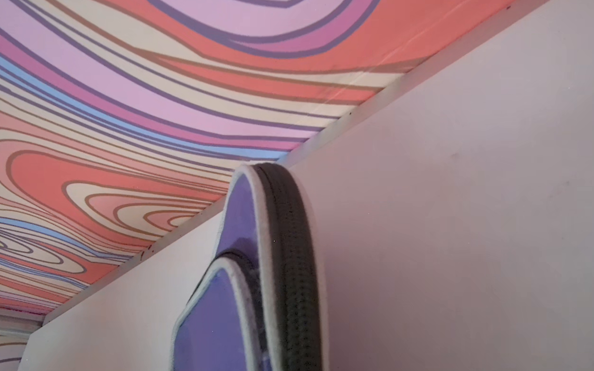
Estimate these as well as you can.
Pixel (380, 95) is how far from the camera? Round it. Tell me briefly.
Depth: 26 cm.
depth of pixel (101, 196)
Round it. Answer in a sentence.
It's about 36 cm away.
Where along the depth axis is pixel (13, 113), counting from the camera? Round it. Tell me briefly.
Maybe 28 cm.
Relative to the camera, is pixel (182, 234) farther off than pixel (501, 104)? Write 1 for yes and 0 for no.
1
What is the depth value of pixel (125, 312)? Round it. Tell me briefly.
37 cm from the camera.
How far is it from pixel (13, 113) over to pixel (501, 104)? Round it. Tell me briefly.
About 36 cm.
